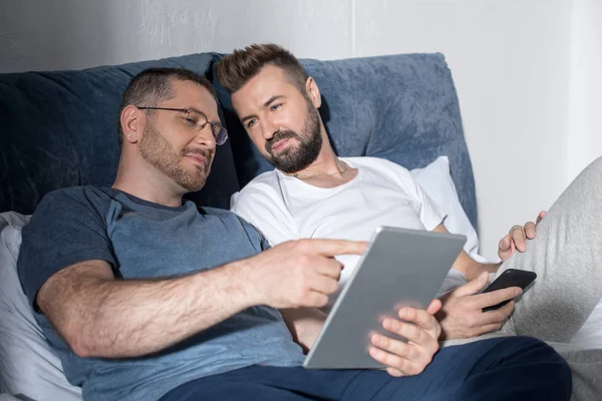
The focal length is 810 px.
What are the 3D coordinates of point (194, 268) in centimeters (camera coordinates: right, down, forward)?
(-19, 12, 144)

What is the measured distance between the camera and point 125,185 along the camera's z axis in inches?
64.4

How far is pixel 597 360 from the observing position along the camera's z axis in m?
1.42

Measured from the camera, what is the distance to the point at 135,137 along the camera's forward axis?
5.51ft

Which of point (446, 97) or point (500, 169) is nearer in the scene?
point (446, 97)

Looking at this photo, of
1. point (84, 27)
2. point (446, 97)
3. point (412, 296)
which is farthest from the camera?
point (446, 97)

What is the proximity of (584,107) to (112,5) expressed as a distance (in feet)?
7.92

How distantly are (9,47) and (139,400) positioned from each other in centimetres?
105

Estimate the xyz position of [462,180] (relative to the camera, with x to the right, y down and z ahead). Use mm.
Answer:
(500, -61, 2518)

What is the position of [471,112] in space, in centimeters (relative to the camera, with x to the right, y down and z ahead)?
(69, -36, 328)

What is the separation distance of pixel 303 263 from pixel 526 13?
8.90 feet

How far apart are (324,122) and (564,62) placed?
189 cm

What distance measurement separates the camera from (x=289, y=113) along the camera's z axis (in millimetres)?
2045

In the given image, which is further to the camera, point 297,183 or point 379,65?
point 379,65

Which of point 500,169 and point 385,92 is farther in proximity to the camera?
point 500,169

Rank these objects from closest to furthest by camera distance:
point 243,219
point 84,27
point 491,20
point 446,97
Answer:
point 243,219 → point 84,27 → point 446,97 → point 491,20

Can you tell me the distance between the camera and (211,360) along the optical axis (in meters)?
1.33

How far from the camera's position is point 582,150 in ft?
12.3

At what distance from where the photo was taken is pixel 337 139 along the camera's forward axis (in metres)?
2.26

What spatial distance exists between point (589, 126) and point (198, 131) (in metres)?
2.54

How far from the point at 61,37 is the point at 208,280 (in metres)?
1.15

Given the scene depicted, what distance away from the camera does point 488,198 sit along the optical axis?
336 cm

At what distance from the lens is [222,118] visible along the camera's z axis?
1940mm
